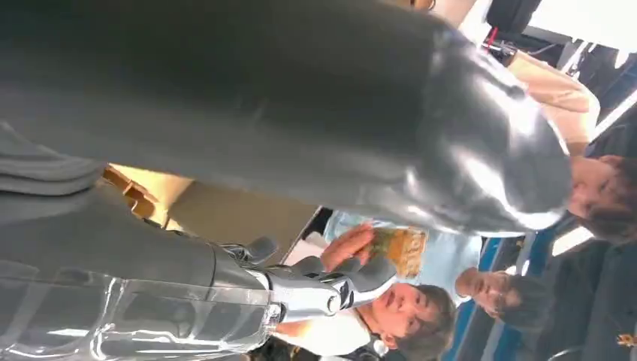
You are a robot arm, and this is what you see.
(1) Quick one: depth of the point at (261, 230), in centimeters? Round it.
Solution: 43 cm.
